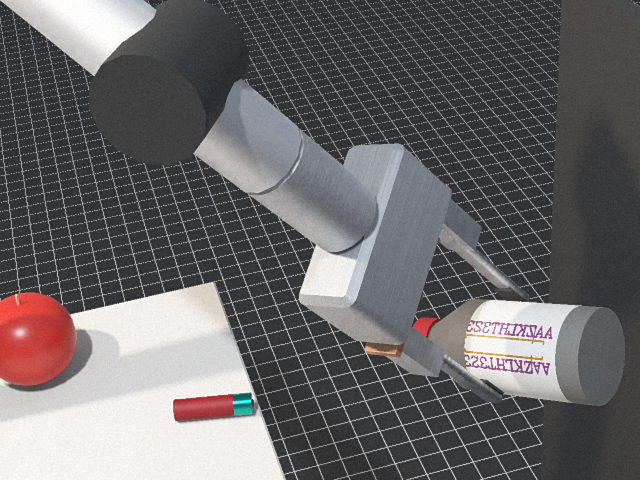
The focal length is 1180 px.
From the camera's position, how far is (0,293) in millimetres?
2297

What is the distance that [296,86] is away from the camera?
2916mm

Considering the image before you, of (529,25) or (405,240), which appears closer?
(405,240)

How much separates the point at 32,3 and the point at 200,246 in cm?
184.1

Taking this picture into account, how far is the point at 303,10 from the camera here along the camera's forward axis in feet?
10.788

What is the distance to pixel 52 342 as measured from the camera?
3.269ft

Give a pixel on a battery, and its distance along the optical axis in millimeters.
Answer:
(213,406), 970 millimeters

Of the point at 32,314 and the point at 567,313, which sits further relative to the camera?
the point at 32,314

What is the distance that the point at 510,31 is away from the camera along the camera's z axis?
10.101 feet

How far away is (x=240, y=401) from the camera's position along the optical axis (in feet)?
3.185

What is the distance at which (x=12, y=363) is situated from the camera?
990 millimetres

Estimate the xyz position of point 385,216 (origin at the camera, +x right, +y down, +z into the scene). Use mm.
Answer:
(35, -12, 622)

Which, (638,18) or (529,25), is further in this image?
(529,25)

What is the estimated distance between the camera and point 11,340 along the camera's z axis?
986mm

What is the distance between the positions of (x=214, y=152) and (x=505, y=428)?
1431 millimetres

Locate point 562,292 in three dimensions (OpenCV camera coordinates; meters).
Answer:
(0.256, 0.055, 1.245)

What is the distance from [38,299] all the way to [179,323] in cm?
13.8

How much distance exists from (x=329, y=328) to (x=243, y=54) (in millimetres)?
1607
